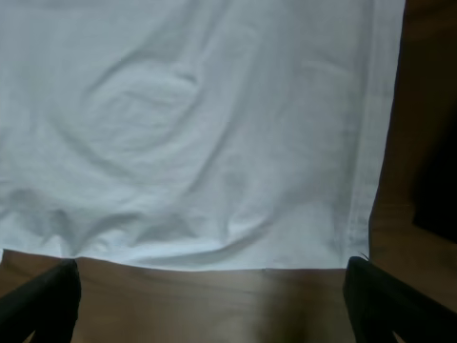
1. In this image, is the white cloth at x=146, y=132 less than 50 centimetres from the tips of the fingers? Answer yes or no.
yes
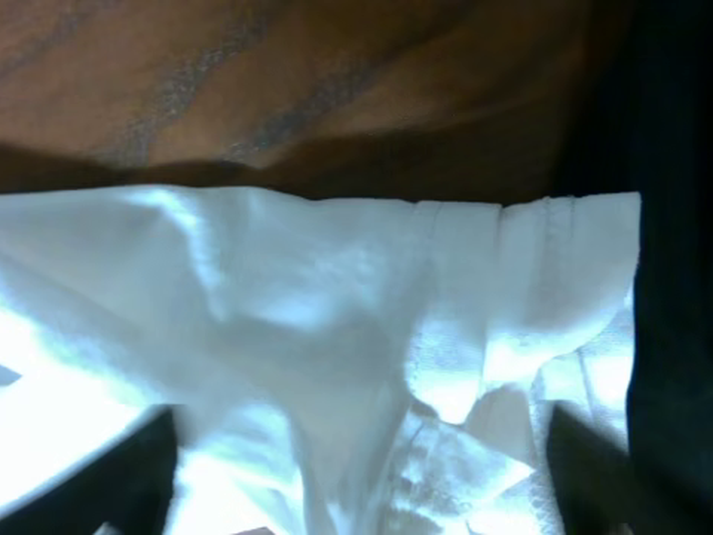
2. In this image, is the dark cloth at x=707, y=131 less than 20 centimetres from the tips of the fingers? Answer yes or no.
yes
